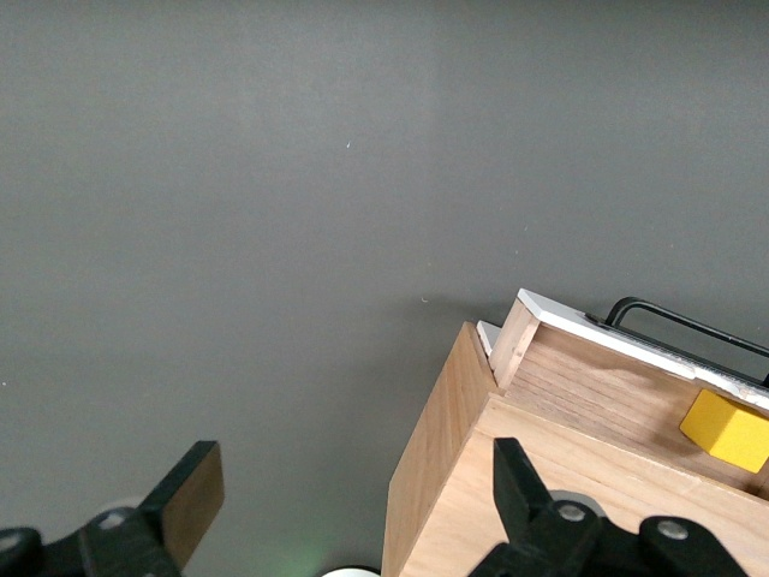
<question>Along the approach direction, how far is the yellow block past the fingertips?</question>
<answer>23.7 centimeters</answer>
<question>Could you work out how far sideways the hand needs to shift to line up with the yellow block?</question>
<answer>Right by 31.4 centimeters</answer>
